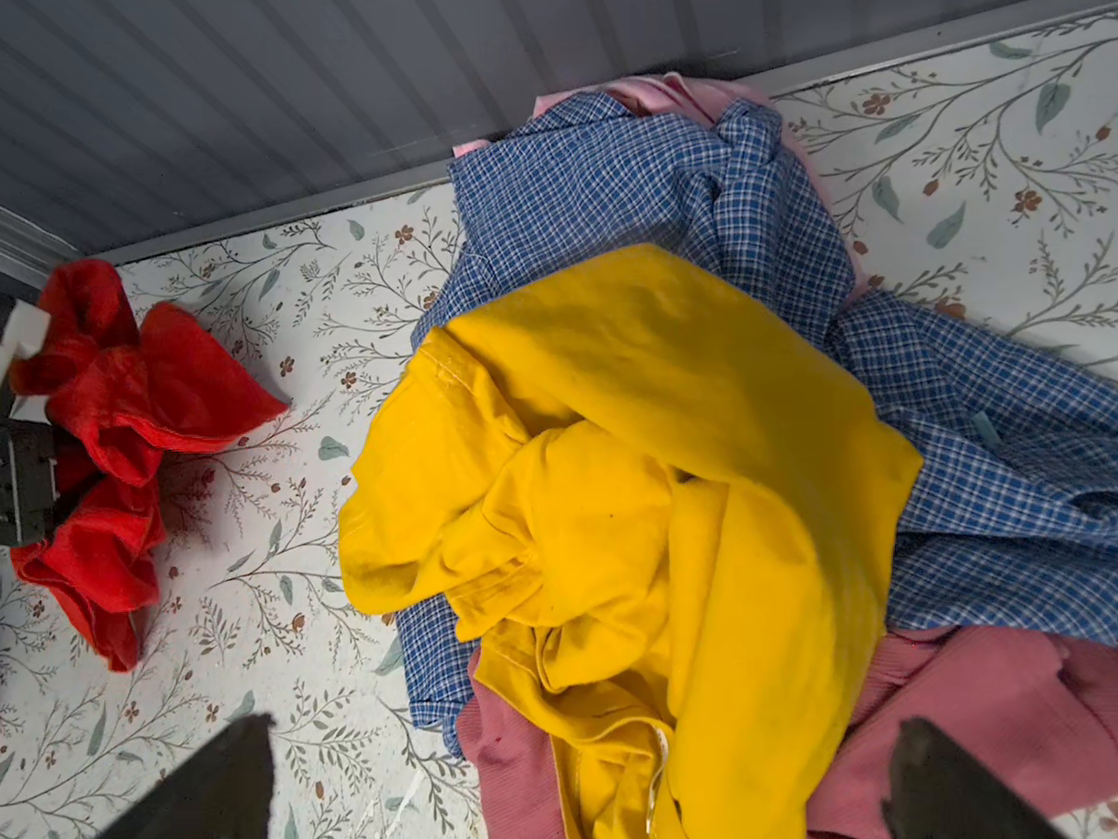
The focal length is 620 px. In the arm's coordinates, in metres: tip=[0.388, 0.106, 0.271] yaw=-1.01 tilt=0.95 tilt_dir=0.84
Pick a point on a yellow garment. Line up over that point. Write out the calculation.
Yellow garment: pixel (629, 470)
Spot straight below the gripper: (723, 721)
Offset right in the image ≈ -0.027 m
Offset up in the image ≈ 0.083 m
Image right, in the arm's axes = (cos(yaw), sin(yaw)) = (cos(-1.01), sin(-1.01)) = (0.532, -0.847)
Image up, in the arm's axes = (-sin(yaw), cos(yaw)) = (0.847, 0.532)
Move = offset right × image right + offset up × image up = -0.027 × (0.532, -0.847) + 0.083 × (0.847, 0.532) = (0.056, 0.067) m
Target = tip + move = (0.388, 0.106) + (0.056, 0.067) = (0.444, 0.173) m
Distance to move = √(0.056² + 0.067²) = 0.087 m
Already lined up (within 0.02 m)? 0.087 ≥ 0.02, so no
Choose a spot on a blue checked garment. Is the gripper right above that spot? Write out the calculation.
Blue checked garment: pixel (1066, 513)
Spot straight below the gripper: (723, 721)
Offset right in the image ≈ 0.131 m
Offset up in the image ≈ 0.067 m
Image right, in the arm's axes = (cos(yaw), sin(yaw)) = (cos(-1.01), sin(-1.01)) = (0.532, -0.847)
Image up, in the arm's axes = (-sin(yaw), cos(yaw)) = (0.847, 0.532)
Move = offset right × image right + offset up × image up = 0.131 × (0.532, -0.847) + 0.067 × (0.847, 0.532) = (0.126, -0.075) m
Target = tip + move = (0.388, 0.106) + (0.126, -0.075) = (0.514, 0.031) m
Distance to move = √(0.126² + (-0.075)²) = 0.147 m
Lined up (within 0.02 m)? 0.147 ≥ 0.02, so no
